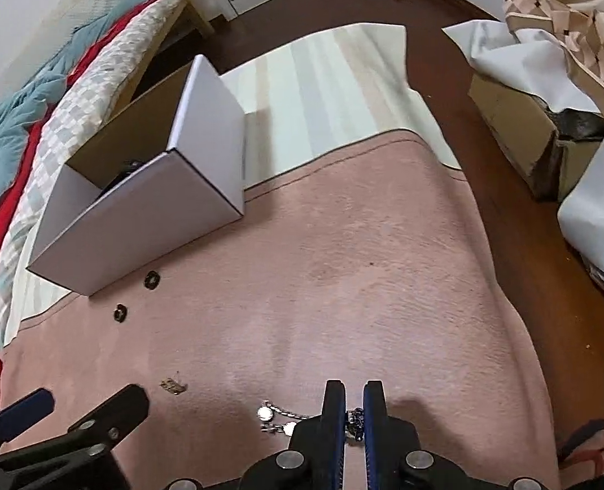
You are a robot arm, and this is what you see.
Comparing point (109,266) and point (381,175), the more distant object is point (109,266).
The distance between the lens and the box @ (147,218) is twenty-one centimetres.
Judging by eye, point (316,96) is twenty-six centimetres from the camera.
Comparing point (239,106) with point (478,89), the nearer to the camera is point (239,106).
The depth of point (240,243) is twenty-one centimetres.
In the real scene, the box @ (147,218) and point (316,96) are separated by sixteen centimetres, point to point.
